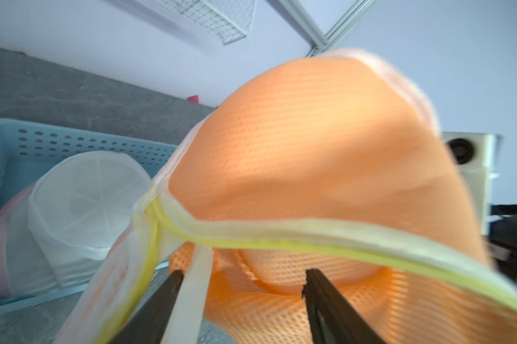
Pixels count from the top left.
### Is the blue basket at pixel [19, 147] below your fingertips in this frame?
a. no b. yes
a. no

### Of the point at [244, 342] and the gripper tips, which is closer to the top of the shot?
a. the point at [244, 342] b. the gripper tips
b. the gripper tips

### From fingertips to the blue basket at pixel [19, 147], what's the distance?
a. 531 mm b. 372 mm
b. 372 mm

